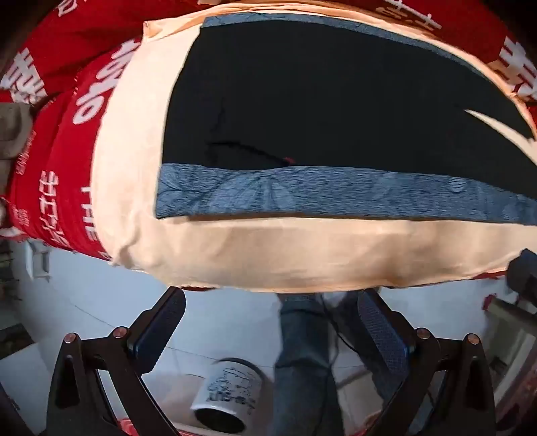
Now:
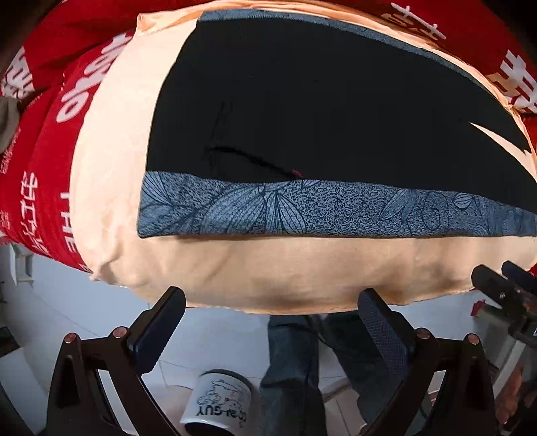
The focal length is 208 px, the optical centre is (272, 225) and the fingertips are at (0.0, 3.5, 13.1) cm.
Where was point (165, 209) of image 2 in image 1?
[177, 194]
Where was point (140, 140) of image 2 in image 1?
[154, 137]
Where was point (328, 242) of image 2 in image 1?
[320, 222]
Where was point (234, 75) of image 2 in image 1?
[234, 77]
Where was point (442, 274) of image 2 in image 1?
[439, 259]
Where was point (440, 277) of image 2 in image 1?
[437, 261]
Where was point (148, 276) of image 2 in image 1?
[163, 257]
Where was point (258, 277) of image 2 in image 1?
[259, 254]
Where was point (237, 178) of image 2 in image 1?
[237, 166]
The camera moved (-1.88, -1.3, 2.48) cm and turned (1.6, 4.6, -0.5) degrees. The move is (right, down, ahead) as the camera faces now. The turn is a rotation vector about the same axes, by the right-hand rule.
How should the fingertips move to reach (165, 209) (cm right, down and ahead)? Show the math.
Same point in image 1: (177, 194)
Lens distortion: too large to triangulate
Depth by eye ~ 14.4 cm
Right of the camera ~ -8.2 cm
Down from the camera ~ -1.3 cm
From the fingertips = (right, down, depth) - fingertips = (-8.2, -1.3, 14.4) - (0.0, 3.5, 13.1) = (-8.2, -4.8, 1.3) cm
Would closing now pinch that exact spot? no
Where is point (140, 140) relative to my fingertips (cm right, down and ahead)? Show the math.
Same point in image 1: (154, 137)
Lens distortion: too large to triangulate
Depth by eye ~ 17.5 cm
Right of the camera ~ -14.2 cm
Down from the camera ~ -9.2 cm
From the fingertips = (right, down, depth) - fingertips = (-14.2, -9.2, 17.5) - (0.0, 3.5, 13.1) = (-14.2, -12.7, 4.4) cm
Would closing now pinch that exact spot? no
